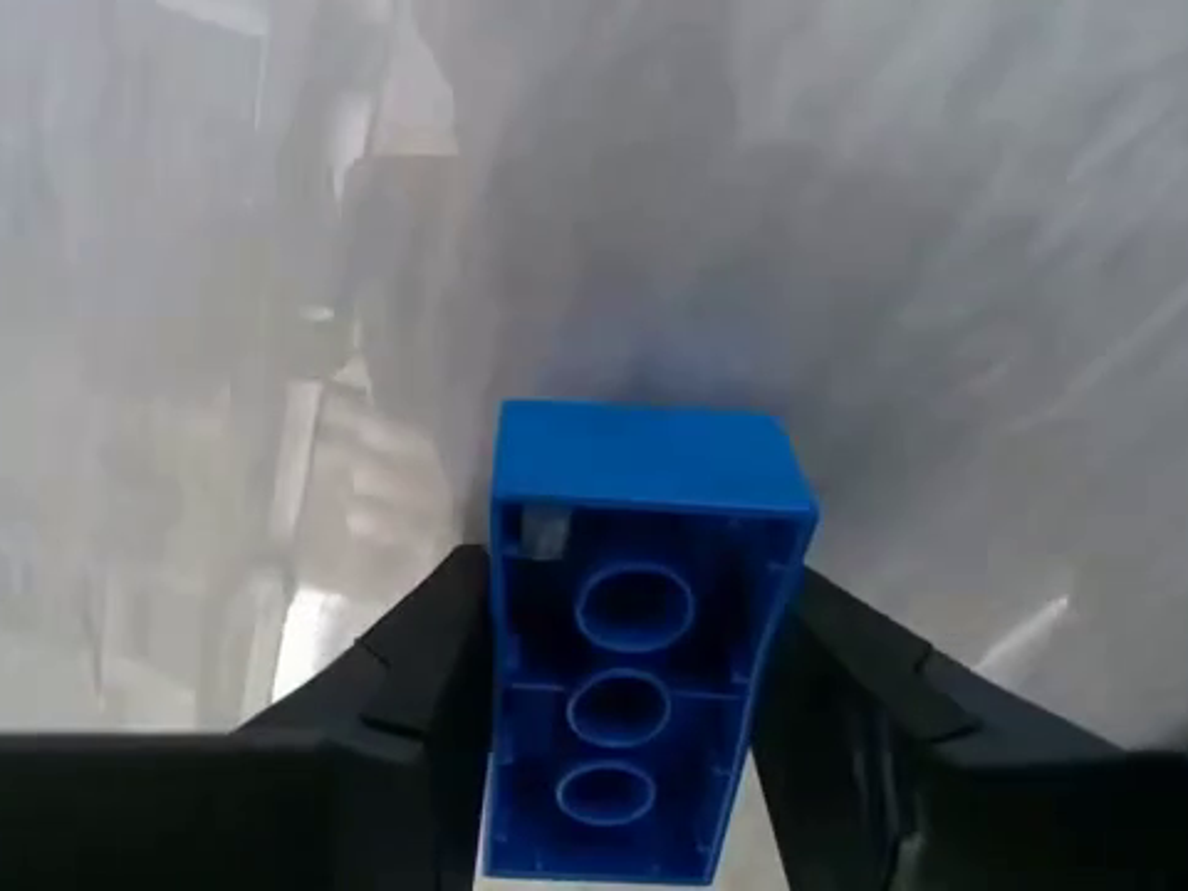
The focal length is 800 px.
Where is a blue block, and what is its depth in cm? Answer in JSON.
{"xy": [652, 503], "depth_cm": 7.7}
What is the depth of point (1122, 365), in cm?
9.3
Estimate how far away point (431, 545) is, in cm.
11.1
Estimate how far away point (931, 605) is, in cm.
11.3
